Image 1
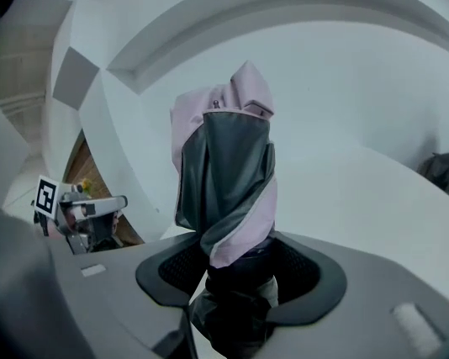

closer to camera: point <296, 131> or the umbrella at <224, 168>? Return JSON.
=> {"value": "umbrella at <224, 168>"}
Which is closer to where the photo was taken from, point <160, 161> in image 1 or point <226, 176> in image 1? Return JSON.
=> {"value": "point <226, 176> in image 1"}
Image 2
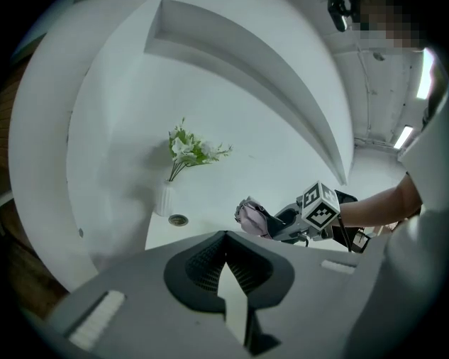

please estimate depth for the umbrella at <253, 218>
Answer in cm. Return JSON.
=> {"value_cm": 25.8}
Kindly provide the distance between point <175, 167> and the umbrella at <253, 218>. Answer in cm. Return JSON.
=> {"value_cm": 27.1}
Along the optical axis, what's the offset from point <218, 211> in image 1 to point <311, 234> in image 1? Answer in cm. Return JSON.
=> {"value_cm": 11.8}
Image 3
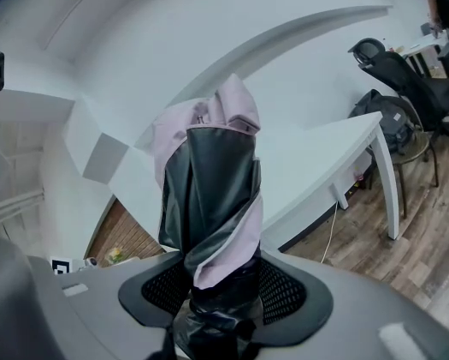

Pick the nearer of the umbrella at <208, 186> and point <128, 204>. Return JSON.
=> {"value": "umbrella at <208, 186>"}
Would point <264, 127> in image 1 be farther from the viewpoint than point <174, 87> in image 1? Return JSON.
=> {"value": false}
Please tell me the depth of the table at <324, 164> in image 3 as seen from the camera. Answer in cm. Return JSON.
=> {"value_cm": 34.5}
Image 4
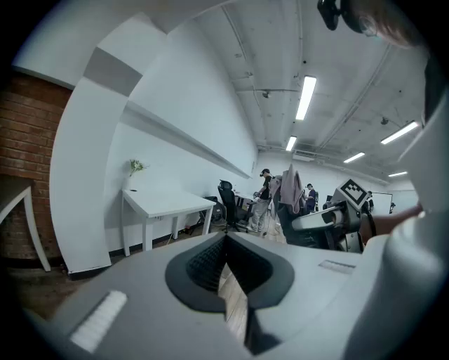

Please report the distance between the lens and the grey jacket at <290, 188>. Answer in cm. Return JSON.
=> {"value_cm": 19.9}
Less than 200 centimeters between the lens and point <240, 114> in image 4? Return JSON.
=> {"value": false}
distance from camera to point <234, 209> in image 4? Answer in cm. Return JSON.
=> {"value_cm": 177.4}
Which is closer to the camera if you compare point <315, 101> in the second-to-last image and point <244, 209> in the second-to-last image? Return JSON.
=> {"value": "point <244, 209> in the second-to-last image"}
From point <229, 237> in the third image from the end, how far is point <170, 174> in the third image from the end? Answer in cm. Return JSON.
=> {"value_cm": 34.9}
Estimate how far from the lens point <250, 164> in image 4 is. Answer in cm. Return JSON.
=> {"value_cm": 413.9}
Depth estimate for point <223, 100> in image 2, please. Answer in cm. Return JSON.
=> {"value_cm": 37.6}
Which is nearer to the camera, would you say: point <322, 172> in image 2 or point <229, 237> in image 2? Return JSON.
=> {"value": "point <229, 237> in image 2"}
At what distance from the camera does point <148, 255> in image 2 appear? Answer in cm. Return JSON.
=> {"value_cm": 5.6}
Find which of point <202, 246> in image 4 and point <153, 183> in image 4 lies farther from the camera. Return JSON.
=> {"value": "point <153, 183> in image 4"}
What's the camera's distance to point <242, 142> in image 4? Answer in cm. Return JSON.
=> {"value_cm": 288.6}
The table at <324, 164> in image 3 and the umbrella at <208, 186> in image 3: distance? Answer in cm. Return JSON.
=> {"value_cm": 42.1}
